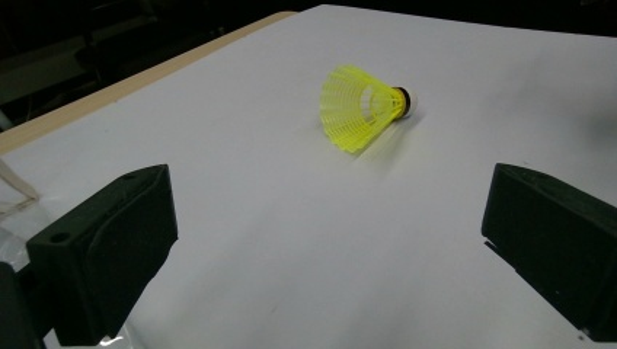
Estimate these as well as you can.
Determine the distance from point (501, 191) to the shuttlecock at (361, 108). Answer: roughly 201 mm
